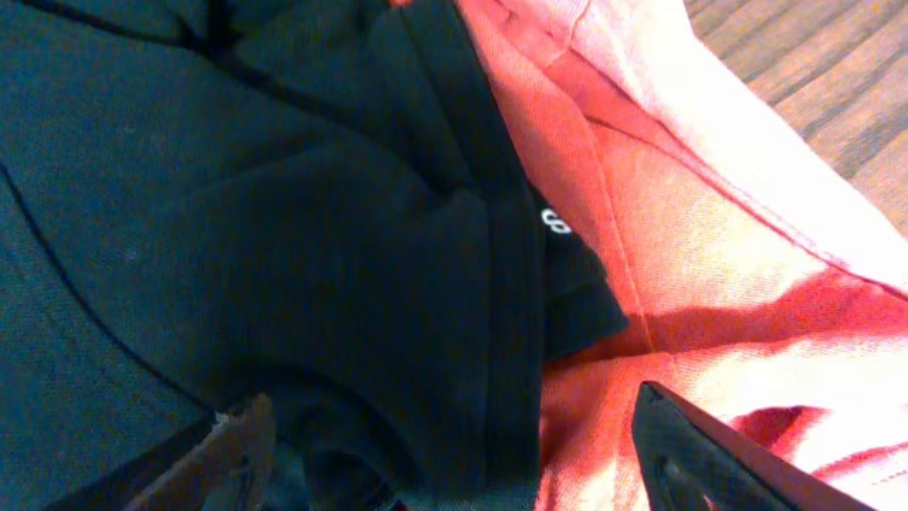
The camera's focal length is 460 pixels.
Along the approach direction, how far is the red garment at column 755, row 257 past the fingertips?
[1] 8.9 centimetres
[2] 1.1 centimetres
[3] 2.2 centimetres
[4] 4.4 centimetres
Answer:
[4] 4.4 centimetres
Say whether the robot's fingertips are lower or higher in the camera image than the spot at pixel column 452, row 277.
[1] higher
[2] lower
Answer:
[2] lower
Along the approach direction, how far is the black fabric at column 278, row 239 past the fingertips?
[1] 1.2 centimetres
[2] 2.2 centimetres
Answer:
[2] 2.2 centimetres
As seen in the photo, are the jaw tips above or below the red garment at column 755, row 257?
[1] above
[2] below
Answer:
[2] below
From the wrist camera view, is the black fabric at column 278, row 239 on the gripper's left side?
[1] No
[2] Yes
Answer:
[2] Yes
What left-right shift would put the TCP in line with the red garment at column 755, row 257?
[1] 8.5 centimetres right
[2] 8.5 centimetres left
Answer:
[1] 8.5 centimetres right
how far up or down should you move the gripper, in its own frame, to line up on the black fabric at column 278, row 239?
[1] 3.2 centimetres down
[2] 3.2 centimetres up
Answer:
[2] 3.2 centimetres up
